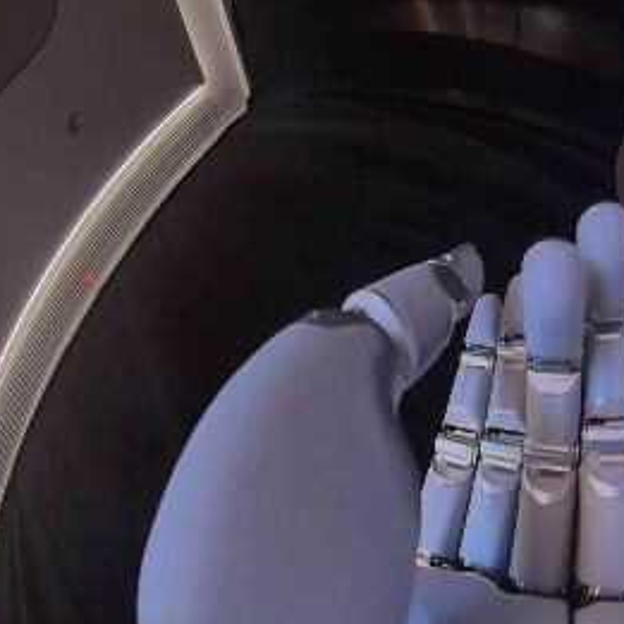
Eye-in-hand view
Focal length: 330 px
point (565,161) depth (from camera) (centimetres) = 83.3
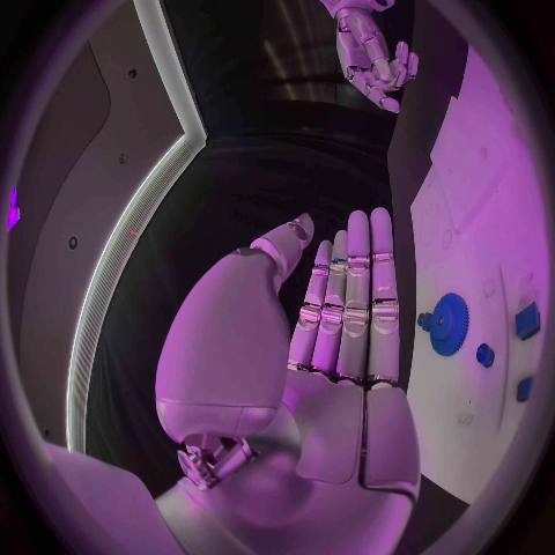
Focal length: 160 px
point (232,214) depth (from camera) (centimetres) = 87.4
